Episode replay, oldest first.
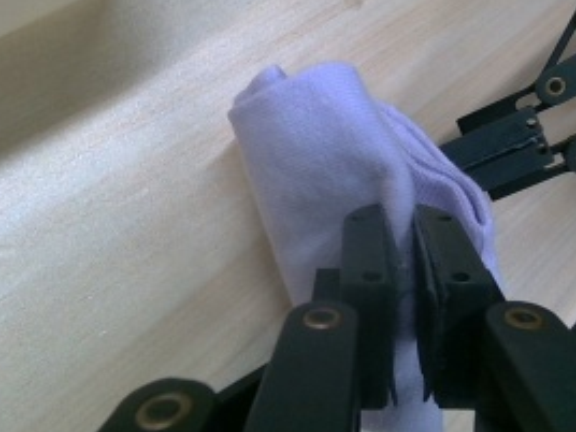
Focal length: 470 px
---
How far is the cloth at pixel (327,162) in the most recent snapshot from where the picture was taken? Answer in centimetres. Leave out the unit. 9.2
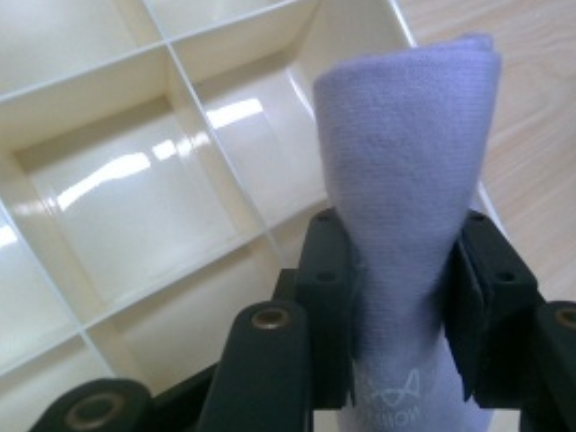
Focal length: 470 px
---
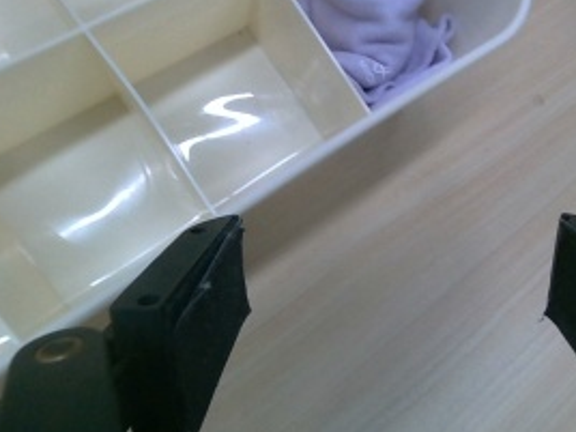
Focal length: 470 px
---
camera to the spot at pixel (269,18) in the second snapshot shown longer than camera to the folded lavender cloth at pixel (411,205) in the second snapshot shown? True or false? True.
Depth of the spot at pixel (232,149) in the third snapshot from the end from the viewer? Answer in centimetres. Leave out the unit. 14.2
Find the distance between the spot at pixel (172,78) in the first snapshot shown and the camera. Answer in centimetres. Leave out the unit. 13.8
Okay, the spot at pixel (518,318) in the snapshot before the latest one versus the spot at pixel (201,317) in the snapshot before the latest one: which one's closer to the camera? spot at pixel (518,318) in the snapshot before the latest one
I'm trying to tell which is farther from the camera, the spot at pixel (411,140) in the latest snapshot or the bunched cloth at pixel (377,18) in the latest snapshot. spot at pixel (411,140) in the latest snapshot
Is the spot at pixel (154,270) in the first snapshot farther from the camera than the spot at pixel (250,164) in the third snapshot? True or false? False.
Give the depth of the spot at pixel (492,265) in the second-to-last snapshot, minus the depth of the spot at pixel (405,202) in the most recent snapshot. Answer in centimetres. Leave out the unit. -12.2
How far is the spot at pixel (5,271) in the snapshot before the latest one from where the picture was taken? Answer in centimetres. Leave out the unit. 17.3
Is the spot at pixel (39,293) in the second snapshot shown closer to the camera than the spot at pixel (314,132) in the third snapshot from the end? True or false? False.
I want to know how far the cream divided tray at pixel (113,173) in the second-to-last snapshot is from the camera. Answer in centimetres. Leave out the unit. 18.3
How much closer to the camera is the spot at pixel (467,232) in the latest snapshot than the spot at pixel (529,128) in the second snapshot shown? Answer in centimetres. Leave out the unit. 3.6
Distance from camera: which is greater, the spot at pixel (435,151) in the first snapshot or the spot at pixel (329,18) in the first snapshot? spot at pixel (329,18) in the first snapshot
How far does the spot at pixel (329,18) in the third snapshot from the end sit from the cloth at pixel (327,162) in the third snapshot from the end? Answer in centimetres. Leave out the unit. 8.1
